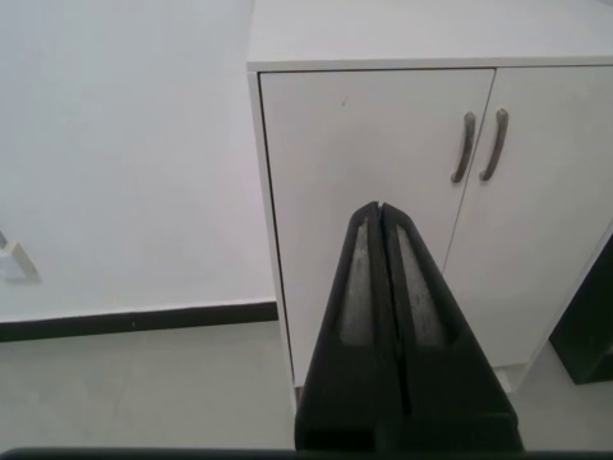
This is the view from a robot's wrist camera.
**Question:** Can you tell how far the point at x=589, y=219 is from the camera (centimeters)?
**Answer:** Its depth is about 55.8 cm.

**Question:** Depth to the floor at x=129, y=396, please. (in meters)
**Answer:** About 0.955 m.

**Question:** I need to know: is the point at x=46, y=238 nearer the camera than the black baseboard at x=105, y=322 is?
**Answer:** yes

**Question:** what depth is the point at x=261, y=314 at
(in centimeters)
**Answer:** About 105.1 cm from the camera.

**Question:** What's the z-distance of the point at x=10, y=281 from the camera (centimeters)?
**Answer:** Depth: 94.2 cm.

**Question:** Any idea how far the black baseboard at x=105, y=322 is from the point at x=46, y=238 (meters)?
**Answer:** approx 0.261 m

